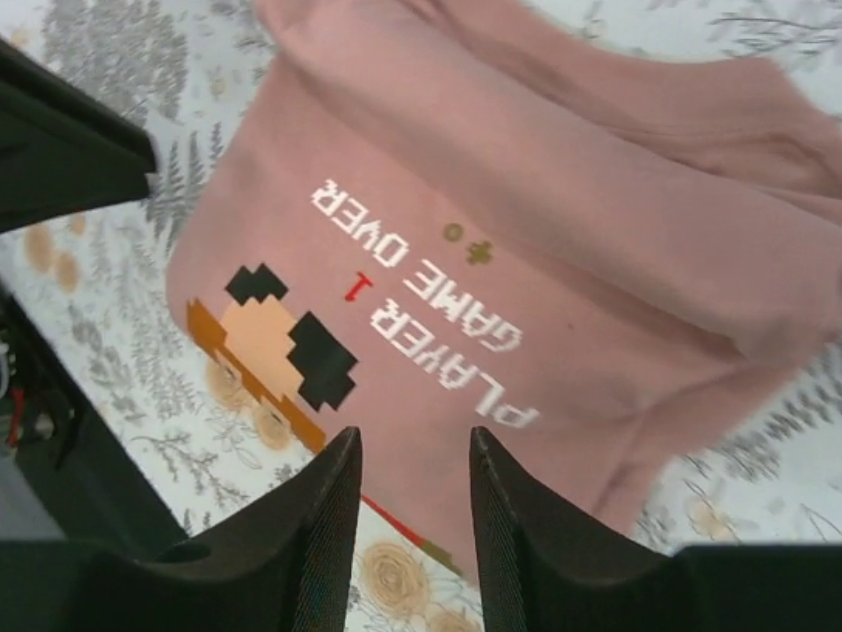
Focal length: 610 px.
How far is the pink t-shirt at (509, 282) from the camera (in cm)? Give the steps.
Real span ≈ 24.9 cm
Endpoints: (209, 185), (791, 373)
Apparent span = √((791 − 209)² + (373 − 185)²) = 612 px
Distance = focal length × real span ÷ apparent span = 610 × 24.9 ÷ 612 = 24.8 cm
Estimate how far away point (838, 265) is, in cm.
17.4
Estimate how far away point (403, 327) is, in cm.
23.9
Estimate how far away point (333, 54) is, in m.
0.25
